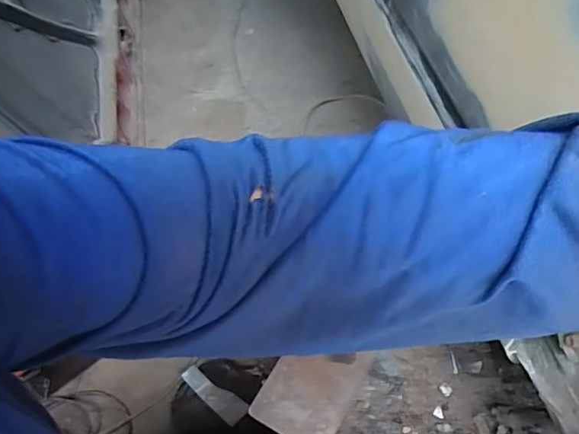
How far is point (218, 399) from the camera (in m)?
0.98
